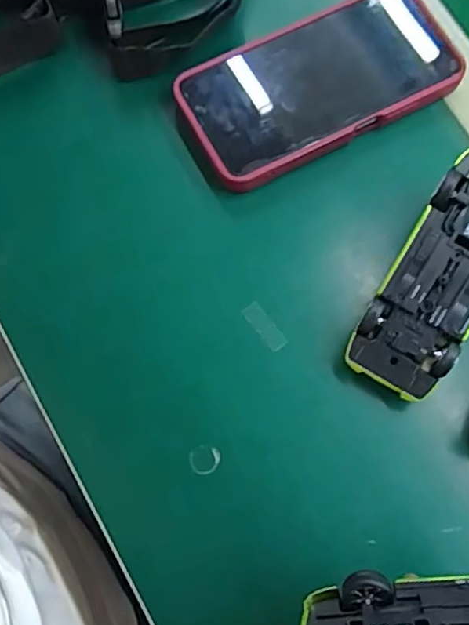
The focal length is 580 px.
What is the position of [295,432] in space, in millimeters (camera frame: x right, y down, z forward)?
(34, 66, 308)

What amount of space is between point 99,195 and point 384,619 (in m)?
0.28

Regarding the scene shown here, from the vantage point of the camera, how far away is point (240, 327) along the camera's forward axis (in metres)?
0.33

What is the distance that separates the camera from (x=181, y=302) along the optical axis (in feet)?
1.10

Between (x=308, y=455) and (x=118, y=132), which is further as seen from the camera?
(x=118, y=132)

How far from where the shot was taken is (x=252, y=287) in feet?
1.09

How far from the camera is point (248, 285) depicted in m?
0.33

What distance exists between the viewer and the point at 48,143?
1.217ft

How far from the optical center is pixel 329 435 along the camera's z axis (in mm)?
305

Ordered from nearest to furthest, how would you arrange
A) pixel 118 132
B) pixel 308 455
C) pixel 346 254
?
1. pixel 308 455
2. pixel 346 254
3. pixel 118 132

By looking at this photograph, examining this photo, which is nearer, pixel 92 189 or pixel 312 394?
pixel 312 394

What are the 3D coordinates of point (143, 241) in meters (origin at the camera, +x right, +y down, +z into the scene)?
(-0.053, -0.041, 0.350)

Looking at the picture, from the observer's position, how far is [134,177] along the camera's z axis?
0.36 metres

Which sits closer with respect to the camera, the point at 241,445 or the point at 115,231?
the point at 241,445

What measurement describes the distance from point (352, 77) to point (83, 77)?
0.17 meters

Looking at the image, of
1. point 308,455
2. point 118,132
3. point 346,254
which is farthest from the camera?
point 118,132

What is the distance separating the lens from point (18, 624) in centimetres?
31.5

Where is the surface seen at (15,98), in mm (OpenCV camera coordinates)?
(-133, -130, 379)

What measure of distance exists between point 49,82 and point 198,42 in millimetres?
96

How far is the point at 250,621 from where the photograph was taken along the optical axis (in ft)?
0.90

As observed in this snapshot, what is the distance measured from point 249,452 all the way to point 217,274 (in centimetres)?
10.4

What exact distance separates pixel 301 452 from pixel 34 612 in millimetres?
180

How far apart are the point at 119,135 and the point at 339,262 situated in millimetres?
157
